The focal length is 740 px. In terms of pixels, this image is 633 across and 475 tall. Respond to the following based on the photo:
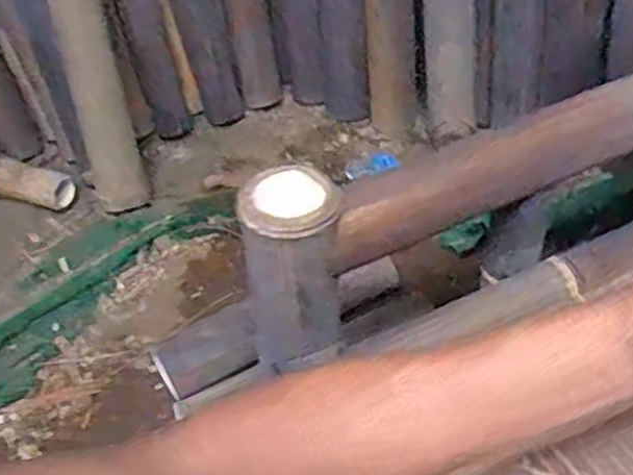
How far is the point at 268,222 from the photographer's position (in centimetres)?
49.4

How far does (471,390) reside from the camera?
0.32 m

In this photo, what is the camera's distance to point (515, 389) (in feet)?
1.02

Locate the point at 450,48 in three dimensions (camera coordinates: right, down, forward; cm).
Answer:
(23.2, -32.8, 129.1)

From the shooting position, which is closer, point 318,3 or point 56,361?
point 56,361

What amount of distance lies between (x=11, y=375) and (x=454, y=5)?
2.940 feet

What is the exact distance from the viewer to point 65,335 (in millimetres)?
1003

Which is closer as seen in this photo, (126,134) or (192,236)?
(192,236)

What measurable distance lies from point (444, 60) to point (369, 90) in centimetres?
15.1

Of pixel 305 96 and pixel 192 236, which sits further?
pixel 305 96

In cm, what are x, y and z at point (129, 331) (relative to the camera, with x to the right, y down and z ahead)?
(-26.1, 13.1, 101.4)

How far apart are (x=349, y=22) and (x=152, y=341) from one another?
2.221ft

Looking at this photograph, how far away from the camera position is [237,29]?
49.89 inches

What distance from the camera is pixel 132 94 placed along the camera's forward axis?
1.30 metres

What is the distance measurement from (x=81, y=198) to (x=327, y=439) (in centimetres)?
94.6

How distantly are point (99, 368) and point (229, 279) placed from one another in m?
0.22

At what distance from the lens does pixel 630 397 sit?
303 mm

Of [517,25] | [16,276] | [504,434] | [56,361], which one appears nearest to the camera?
[504,434]

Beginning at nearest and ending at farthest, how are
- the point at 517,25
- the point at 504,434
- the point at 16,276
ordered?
the point at 504,434
the point at 16,276
the point at 517,25

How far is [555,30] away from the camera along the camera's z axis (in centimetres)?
122.0

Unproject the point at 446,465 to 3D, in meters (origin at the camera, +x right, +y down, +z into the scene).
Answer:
(0.057, 0.101, 0.329)

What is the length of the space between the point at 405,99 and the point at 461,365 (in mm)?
1105

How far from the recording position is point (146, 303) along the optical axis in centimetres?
104.6
